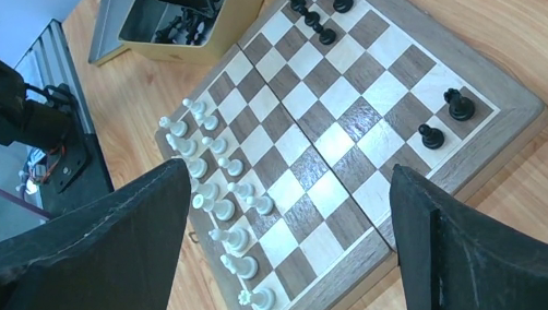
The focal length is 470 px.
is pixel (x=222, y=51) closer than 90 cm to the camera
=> yes
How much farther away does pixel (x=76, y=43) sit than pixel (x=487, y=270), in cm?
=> I'd say 75.0 cm.
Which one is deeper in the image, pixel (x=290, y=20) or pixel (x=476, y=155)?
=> I think pixel (x=290, y=20).
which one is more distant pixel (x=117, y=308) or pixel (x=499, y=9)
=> I think pixel (x=499, y=9).
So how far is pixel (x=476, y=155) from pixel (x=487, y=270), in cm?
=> They're about 26.8 cm apart.
